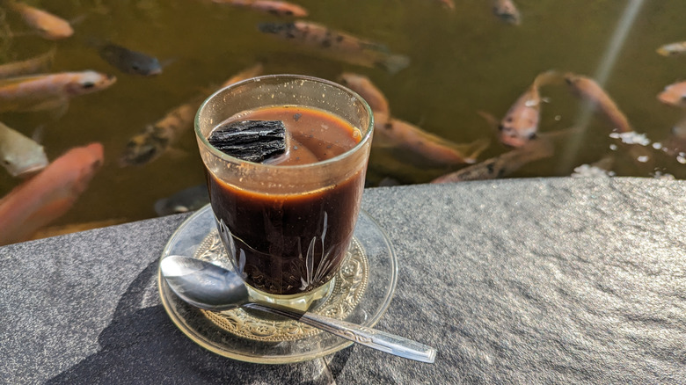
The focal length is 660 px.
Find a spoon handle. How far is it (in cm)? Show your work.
Pixel: (355, 332)
Edges: (243, 306), (434, 357)
Size in the image = sqrt((434 - 243)^2 + (357 - 306)^2) = 198 px
Actual size ≈ 8.9 cm
Depth = focal length * actual size / size in the image = 660 * 8.9 / 198 = 29.7 cm
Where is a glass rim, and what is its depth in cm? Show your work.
Pixel: (285, 167)
Edges: (193, 125), (373, 121)
Size in the image = sqrt((373 - 193)^2 + (125 - 121)^2) = 180 px
Actual size ≈ 7.7 cm
Depth = focal length * actual size / size in the image = 660 * 7.7 / 180 = 28.2 cm
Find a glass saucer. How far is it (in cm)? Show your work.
Pixel: (286, 335)
Edges: (164, 307), (393, 291)
Size in the image = sqrt((393 - 164)^2 + (307 - 291)^2) = 230 px
Actual size ≈ 11.0 cm
Depth = focal length * actual size / size in the image = 660 * 11.0 / 230 = 31.6 cm
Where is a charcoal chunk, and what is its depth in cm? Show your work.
Pixel: (250, 139)
Edges: (207, 139), (285, 139)
Size in the image = 285 - 207 = 78 px
Actual size ≈ 3.5 cm
Depth = focal length * actual size / size in the image = 660 * 3.5 / 78 = 29.6 cm
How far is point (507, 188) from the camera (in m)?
0.415
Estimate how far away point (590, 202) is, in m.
0.404
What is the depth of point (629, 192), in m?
0.410
